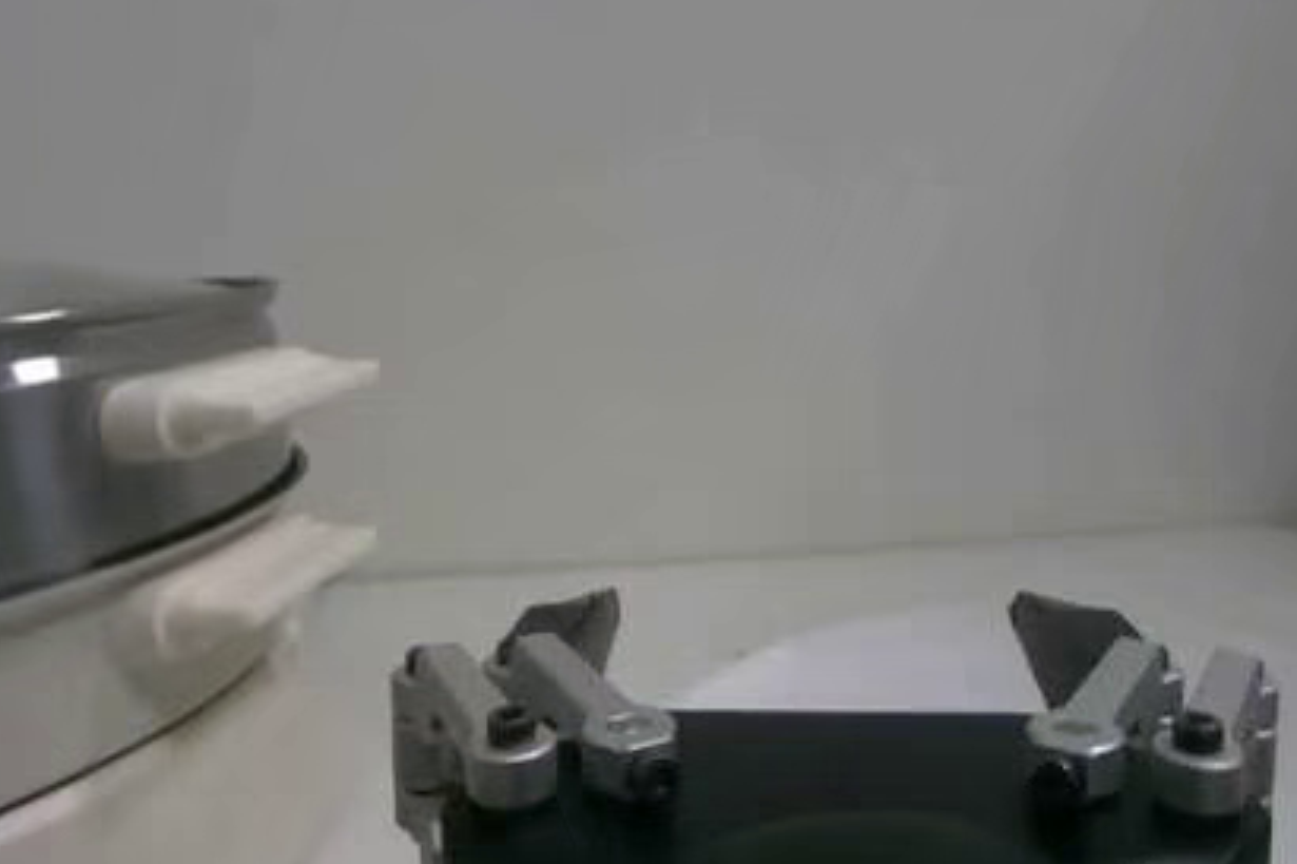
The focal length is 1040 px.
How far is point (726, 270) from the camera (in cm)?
67.9
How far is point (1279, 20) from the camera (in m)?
0.654
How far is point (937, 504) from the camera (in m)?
0.707
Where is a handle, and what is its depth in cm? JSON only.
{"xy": [185, 409], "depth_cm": 29.3}
